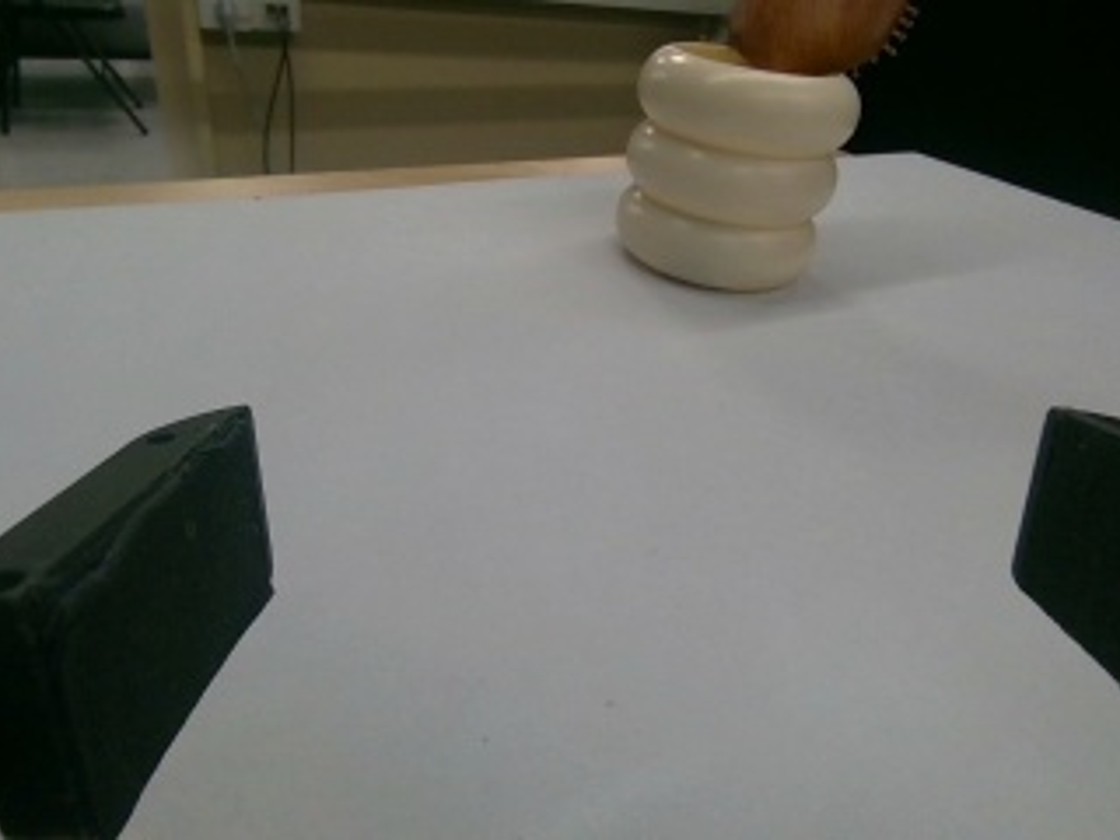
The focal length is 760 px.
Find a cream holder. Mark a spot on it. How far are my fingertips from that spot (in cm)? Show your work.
Where the fingertips would meet: at (627, 434), depth ≈ 11.2 cm
Cream holder: at (733, 148), depth ≈ 33.5 cm
Forward = object depth - fingertip depth = 33.5 - 11.2 = 22.3 cm
Right of the fingertips ≈ 6.6 cm
Down from the fingertips ≈ -12.2 cm
Distance = sqrt(forward^2 + right^2 + down^2) = sqrt(22.3^2 + 6.6^2 + (-12.2)^2) = 26.3 cm
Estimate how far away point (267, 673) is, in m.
0.169
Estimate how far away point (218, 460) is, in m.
0.079
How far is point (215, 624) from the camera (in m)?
0.079
